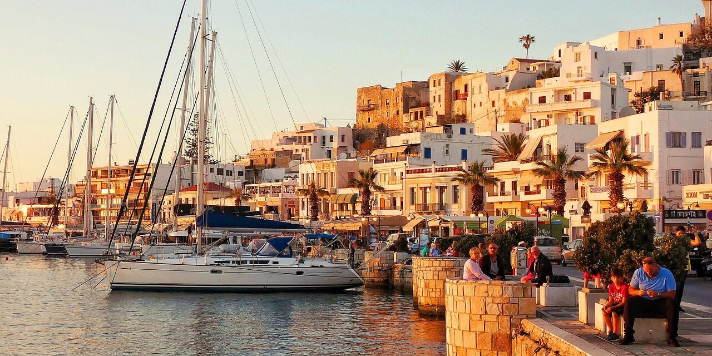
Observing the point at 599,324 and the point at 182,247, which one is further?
the point at 182,247

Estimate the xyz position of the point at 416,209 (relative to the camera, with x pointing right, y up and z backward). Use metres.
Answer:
(4.94, -2.59, -70.06)

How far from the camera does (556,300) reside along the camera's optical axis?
56.2ft

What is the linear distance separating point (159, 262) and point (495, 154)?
4274 centimetres

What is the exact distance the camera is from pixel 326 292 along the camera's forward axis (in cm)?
3588

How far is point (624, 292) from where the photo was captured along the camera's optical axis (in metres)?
11.9

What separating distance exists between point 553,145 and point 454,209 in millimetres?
9073

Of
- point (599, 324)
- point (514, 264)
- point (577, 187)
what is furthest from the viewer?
point (577, 187)

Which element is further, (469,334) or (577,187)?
(577,187)

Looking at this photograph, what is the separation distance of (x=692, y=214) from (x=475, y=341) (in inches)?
1089

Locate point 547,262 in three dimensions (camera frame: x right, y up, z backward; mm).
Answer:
(3951, -1754, -17875)

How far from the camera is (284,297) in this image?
34.9 m

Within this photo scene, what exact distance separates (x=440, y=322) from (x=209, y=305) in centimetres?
1090

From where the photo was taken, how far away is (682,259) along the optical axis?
47.0ft

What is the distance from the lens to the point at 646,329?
11516 millimetres

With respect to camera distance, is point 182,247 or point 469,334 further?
point 182,247

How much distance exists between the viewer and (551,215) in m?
46.7

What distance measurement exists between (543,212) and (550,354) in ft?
101

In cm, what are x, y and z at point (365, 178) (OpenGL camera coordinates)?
(82, -7, -7300)

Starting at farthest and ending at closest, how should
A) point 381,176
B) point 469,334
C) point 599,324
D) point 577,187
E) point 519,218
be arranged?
point 381,176
point 577,187
point 519,218
point 469,334
point 599,324

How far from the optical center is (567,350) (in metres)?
11.2

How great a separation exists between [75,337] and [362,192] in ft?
160

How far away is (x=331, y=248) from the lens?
48375 mm
